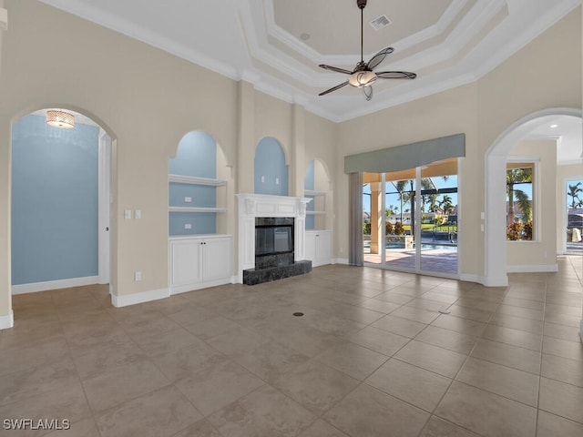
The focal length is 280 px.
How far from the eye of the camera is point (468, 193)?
5.56 meters

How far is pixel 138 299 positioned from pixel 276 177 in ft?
13.1

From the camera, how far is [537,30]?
161 inches

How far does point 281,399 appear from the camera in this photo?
1.96 meters

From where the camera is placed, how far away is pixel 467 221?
18.3 feet

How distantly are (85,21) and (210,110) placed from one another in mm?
1976

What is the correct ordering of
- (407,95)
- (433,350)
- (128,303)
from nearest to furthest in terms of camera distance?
(433,350) < (128,303) < (407,95)

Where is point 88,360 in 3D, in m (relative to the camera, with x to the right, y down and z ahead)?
(-1.80, 1.26, 2.50)

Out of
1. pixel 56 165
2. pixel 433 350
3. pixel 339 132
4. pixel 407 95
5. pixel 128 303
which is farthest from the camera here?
pixel 339 132

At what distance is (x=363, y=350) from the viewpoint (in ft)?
8.79

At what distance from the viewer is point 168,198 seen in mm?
4488

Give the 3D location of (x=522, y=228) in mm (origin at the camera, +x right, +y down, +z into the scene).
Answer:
(5843, 242, 7133)

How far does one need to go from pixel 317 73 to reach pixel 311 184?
2991mm

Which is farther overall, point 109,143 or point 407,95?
point 407,95

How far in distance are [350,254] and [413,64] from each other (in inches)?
178

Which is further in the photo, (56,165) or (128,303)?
(56,165)

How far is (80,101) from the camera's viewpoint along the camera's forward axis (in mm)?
3691

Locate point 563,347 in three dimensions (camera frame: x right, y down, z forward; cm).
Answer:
(264, 125, 273)

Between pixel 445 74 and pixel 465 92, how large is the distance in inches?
21.2

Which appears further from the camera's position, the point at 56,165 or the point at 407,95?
the point at 407,95

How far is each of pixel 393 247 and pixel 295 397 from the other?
24.4 feet

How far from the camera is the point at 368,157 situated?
7.12 meters

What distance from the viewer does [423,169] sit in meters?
6.43
